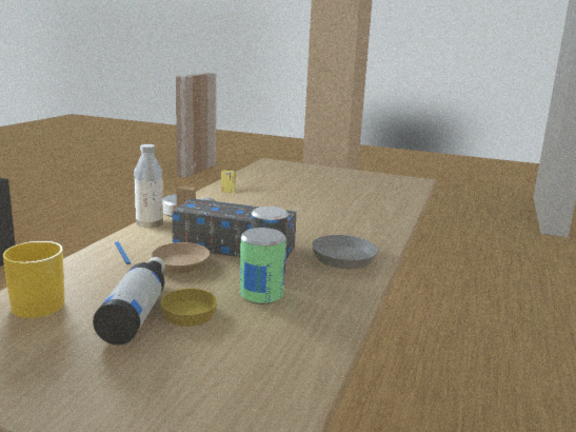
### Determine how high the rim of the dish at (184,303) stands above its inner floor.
0.020 m.

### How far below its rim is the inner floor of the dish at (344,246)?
0.021 m.

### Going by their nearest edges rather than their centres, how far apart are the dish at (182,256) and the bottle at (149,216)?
0.158 m.

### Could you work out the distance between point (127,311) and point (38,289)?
0.169 m.

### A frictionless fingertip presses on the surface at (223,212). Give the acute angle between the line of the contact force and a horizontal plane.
89 deg.

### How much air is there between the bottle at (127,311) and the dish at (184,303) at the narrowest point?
0.007 m.

